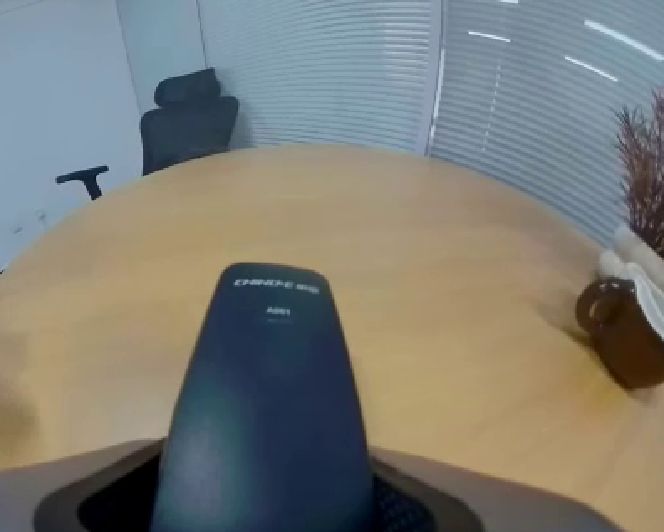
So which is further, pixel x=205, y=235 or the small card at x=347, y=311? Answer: I don't see a small card.
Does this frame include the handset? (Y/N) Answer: Y
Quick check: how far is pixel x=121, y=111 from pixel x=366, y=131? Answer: around 1979 millimetres
